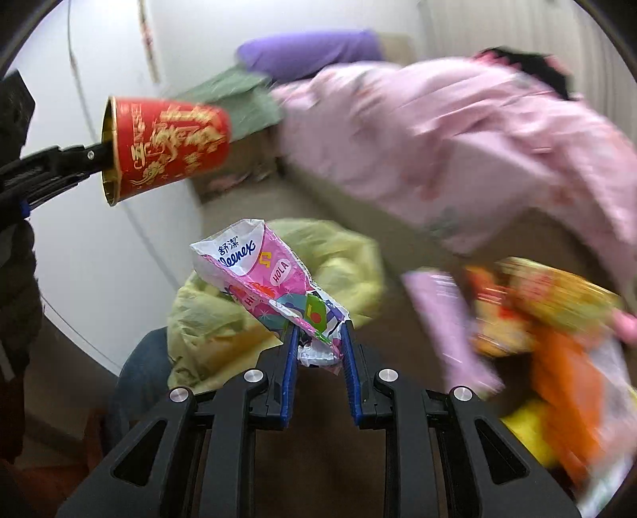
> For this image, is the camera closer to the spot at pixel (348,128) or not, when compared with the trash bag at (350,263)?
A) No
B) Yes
A)
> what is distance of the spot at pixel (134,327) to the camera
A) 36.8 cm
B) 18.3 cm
A)
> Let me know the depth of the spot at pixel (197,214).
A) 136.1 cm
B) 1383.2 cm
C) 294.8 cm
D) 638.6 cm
A)
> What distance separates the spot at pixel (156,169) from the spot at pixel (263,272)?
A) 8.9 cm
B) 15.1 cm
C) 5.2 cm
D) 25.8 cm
A)
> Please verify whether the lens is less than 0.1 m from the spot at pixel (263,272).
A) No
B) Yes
A)
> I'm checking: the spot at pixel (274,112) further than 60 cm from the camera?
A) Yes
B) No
A)
